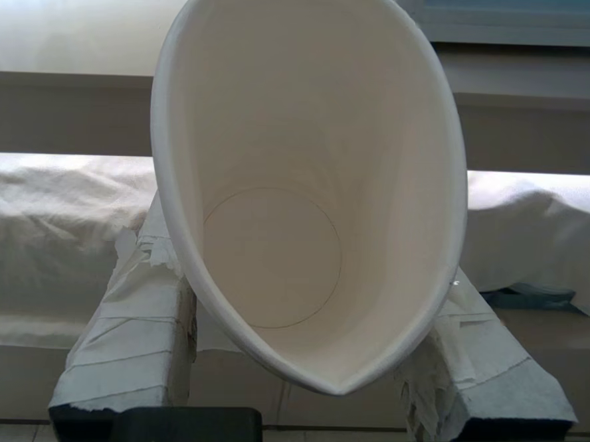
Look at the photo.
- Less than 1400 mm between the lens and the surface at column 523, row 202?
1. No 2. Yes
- 2
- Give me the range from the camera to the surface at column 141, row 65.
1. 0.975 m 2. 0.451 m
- 2
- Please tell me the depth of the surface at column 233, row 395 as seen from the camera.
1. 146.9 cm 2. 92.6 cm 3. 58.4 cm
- 2
